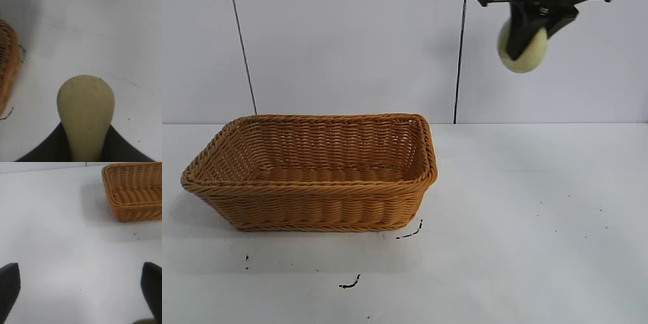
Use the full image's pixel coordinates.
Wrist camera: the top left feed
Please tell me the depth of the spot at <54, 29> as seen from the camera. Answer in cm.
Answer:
32.8 centimeters
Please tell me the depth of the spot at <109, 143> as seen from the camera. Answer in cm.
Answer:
7.9 centimeters
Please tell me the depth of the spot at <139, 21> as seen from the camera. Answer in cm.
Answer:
33.3 centimeters
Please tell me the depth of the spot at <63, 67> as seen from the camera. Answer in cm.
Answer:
32.5 centimeters
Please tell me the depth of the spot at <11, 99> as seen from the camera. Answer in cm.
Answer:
32.0 centimeters
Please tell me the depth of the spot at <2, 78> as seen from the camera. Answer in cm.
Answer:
23.6 centimeters
